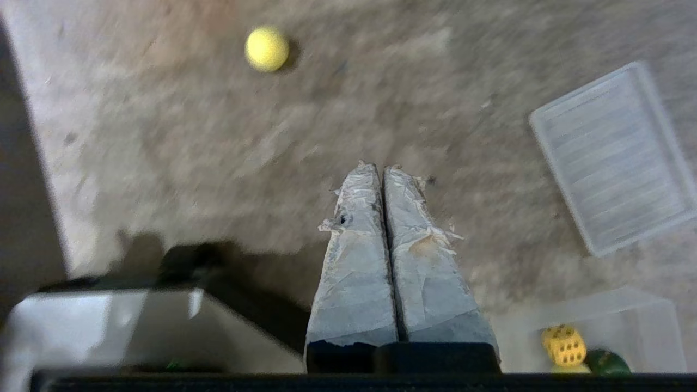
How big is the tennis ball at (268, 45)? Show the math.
Physical size ≈ 7.0 cm
Opposite edges: (251, 66), (280, 32)
Size in the image = sqrt((280 - 251)^2 + (66 - 32)^2) = 45 px
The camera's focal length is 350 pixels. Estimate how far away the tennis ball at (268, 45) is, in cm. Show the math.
Distance from the camera = focal length * physical size / size in the image = 350 * 7.0 / 45 = 54.4 cm
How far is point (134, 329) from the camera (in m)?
0.42
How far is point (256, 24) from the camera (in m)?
0.60
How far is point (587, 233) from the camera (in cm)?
59.0
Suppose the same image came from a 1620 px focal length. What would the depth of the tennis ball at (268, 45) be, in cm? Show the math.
Distance from the camera = focal length * physical size / size in the image = 1620 * 7.0 / 45 = 252.0 cm
